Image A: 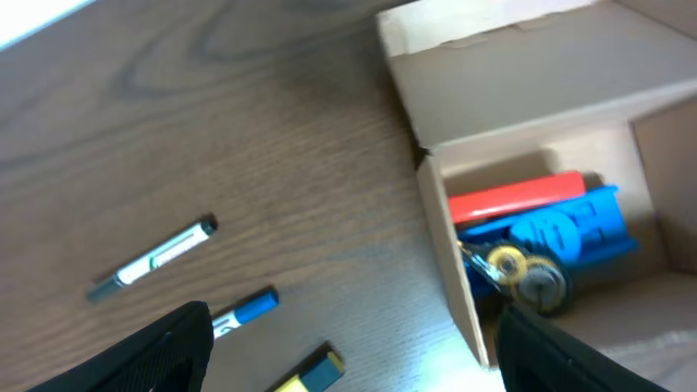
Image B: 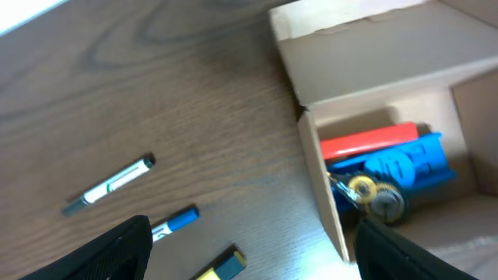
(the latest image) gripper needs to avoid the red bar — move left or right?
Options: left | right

left

